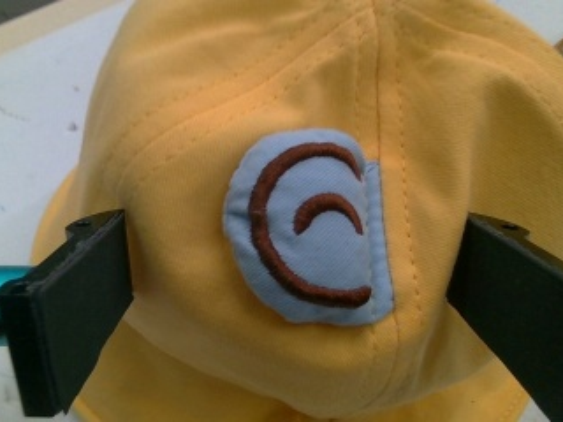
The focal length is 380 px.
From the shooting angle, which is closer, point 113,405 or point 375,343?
point 375,343

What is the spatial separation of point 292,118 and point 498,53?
0.05 m

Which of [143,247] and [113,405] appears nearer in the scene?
[143,247]

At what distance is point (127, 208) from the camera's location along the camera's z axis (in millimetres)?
84

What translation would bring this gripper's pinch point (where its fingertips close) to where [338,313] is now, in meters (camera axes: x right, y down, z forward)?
(0.013, 0.016, -0.025)

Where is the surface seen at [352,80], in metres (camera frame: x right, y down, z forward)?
(0.018, -0.034, 0.100)

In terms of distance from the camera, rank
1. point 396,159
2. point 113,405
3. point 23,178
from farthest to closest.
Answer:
point 23,178
point 113,405
point 396,159

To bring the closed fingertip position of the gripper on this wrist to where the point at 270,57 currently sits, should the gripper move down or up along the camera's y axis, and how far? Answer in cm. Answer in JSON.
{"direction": "up", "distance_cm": 4.8}

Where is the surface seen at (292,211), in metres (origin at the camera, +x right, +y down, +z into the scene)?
(0.002, 0.000, 0.089)

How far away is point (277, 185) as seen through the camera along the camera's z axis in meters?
0.09

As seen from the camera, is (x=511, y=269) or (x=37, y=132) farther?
(x=37, y=132)

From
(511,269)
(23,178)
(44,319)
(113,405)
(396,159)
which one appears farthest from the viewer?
(23,178)

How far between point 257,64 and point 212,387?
0.321 ft

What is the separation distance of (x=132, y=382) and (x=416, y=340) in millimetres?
92

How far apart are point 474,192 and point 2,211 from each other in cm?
19.7

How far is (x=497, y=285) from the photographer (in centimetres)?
8.0

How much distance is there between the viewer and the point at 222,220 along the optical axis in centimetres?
8.0

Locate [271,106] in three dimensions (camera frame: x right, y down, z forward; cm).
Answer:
(-0.3, -2.6, 9.7)

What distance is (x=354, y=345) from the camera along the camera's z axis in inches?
3.63

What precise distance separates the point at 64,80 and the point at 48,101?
20 mm

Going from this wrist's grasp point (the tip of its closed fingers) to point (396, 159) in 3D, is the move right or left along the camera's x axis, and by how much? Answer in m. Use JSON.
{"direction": "right", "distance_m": 0.029}

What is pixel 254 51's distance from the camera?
0.329 ft

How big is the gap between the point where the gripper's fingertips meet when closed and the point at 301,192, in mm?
28

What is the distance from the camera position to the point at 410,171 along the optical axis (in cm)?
9.9

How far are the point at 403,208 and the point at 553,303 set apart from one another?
3.5cm

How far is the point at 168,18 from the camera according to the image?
0.09m

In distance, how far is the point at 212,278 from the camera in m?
0.08
